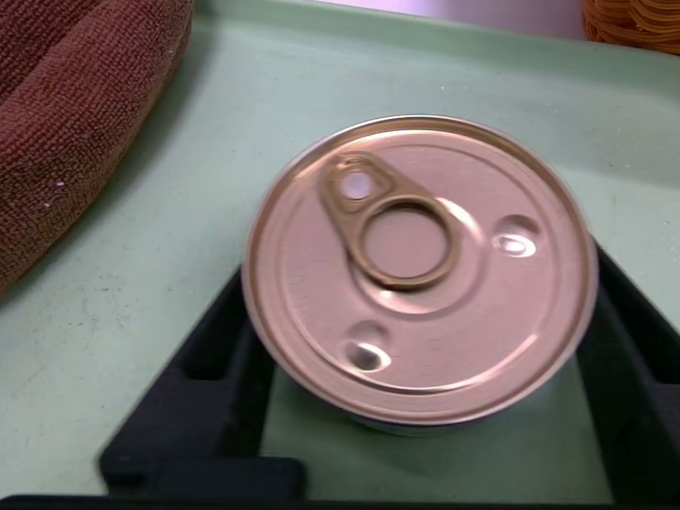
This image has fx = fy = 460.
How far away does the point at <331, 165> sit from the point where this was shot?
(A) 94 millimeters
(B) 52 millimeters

(A)

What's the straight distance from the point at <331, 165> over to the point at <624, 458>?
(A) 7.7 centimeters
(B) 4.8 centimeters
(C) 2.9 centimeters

(A)

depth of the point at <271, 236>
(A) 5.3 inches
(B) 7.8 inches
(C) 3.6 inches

(C)

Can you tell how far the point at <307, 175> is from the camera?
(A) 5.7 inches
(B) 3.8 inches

(B)

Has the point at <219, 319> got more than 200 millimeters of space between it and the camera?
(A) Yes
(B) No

(B)

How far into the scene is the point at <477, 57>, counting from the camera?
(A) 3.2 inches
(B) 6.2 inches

(B)

